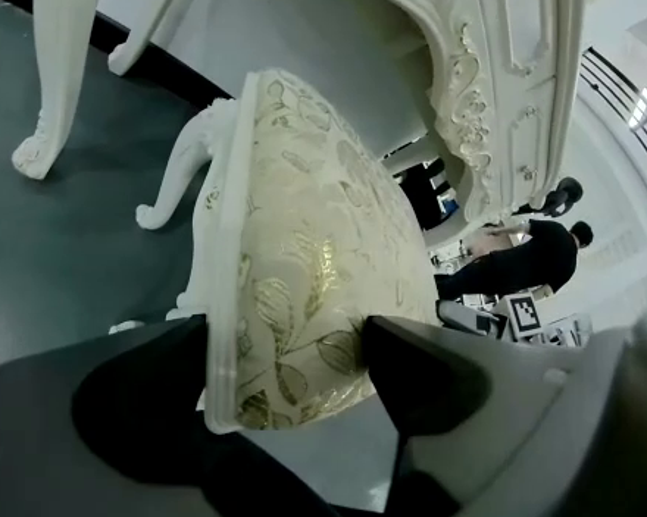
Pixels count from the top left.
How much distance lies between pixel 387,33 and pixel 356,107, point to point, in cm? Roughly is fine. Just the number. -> 30
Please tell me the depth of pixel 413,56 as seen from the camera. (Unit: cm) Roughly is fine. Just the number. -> 41
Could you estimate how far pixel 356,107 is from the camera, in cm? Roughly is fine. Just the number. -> 66
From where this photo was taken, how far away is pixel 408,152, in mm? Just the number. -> 811
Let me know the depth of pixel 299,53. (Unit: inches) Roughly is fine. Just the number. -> 18
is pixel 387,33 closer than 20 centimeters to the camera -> nope
